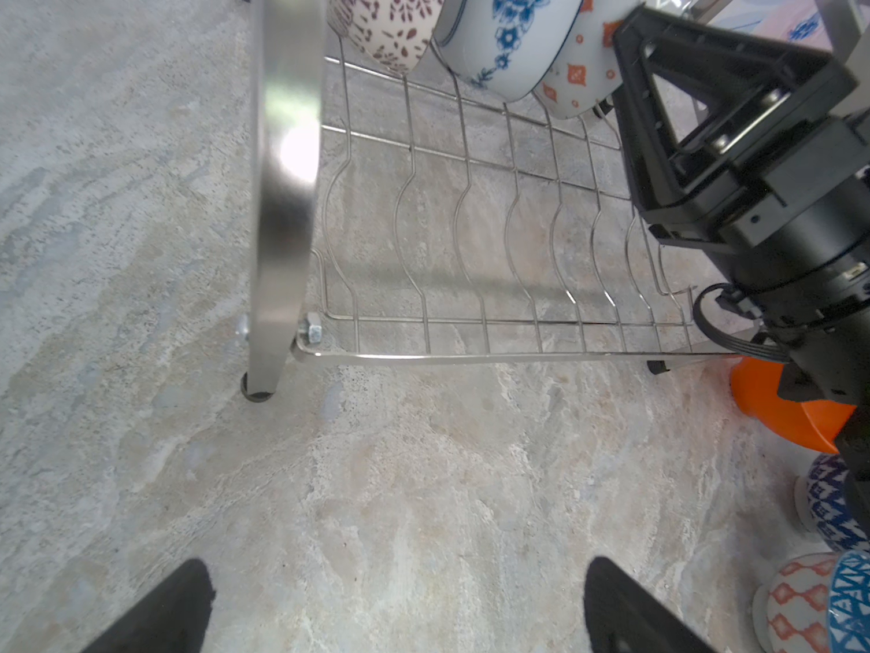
Say the move that gets the fingers lined up with the bowl @ x=497, y=39.
right: 0.045 m and up: 0.127 m

If we only count the gripper's forward direction, how far is the bowl @ x=497, y=39 from the fingertips?
0.154 m

